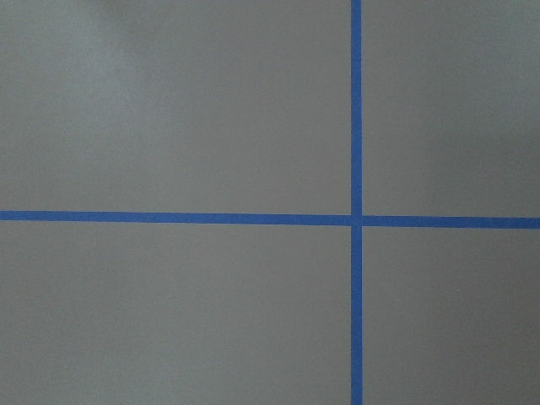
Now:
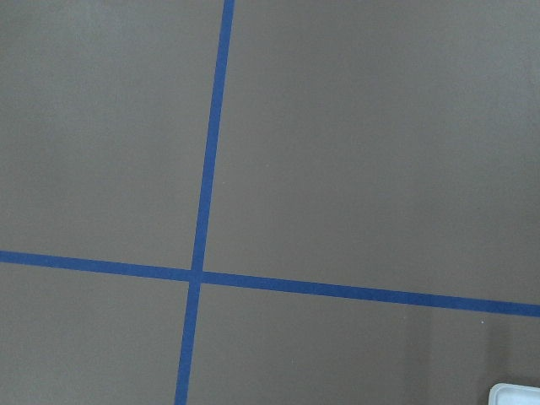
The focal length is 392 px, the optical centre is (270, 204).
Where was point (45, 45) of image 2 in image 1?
[189, 26]
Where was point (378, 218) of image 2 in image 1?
[524, 152]
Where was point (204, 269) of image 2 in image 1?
[362, 214]
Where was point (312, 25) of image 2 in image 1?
out of view
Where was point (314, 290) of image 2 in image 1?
[469, 225]
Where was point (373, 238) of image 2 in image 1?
[521, 172]
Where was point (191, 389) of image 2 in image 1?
[363, 323]
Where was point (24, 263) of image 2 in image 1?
[195, 222]
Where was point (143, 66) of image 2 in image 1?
[282, 34]
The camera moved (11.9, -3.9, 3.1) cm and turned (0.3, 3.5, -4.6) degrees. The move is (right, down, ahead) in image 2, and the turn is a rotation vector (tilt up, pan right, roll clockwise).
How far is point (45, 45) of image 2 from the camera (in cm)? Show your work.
In image 1: (189, 26)
Lens distortion: small
With the camera's turn undone = (189, 26) rotated by (-0.3, -3.5, 4.6) degrees = (179, 19)
Parallax in x = 179 - 45 = 134 px
Pixels from centre = 179 - 270 = -91 px
Depth = (focal length * move right - pixels from centre * move ahead) / parallax = (392 * 11.9 - (-91) * 3.1) / 134 = (4664.8 - (-282.1)) / 134 = 4946.9 / 134 = 36.9 cm
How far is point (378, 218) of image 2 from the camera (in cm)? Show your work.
In image 1: (524, 152)
Lens distortion: small
With the camera's turn undone = (524, 152) rotated by (-0.3, -3.5, 4.6) degrees = (494, 175)
Parallax in x = 494 - 378 = 116 px
Pixels from centre = 494 - 270 = 224 px
Depth = (focal length * move right - pixels from centre * move ahead) / parallax = (392 * 11.9 - 224 * 3.1) / 116 = (4664.8 - 694.4) / 116 = 3970.4 / 116 = 34.2 cm
